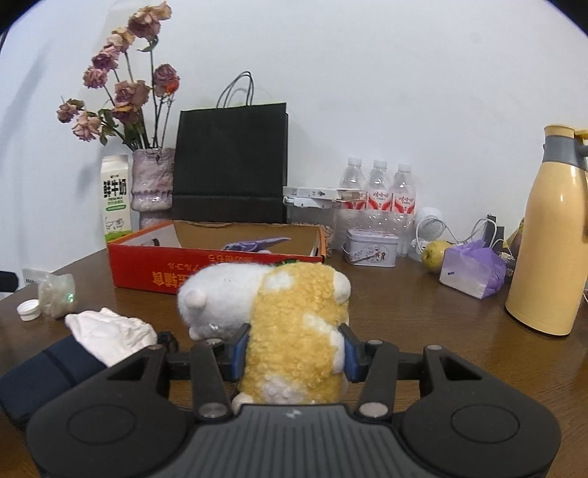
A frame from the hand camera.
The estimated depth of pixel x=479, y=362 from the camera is 228 mm.
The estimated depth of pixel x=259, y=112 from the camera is 487 mm.
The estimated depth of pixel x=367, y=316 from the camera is 334 mm.
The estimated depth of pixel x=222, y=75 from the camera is 560 mm.
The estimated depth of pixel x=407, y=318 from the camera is 328 mm.
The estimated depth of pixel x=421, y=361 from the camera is 89 mm.
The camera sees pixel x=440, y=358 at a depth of 79 mm.
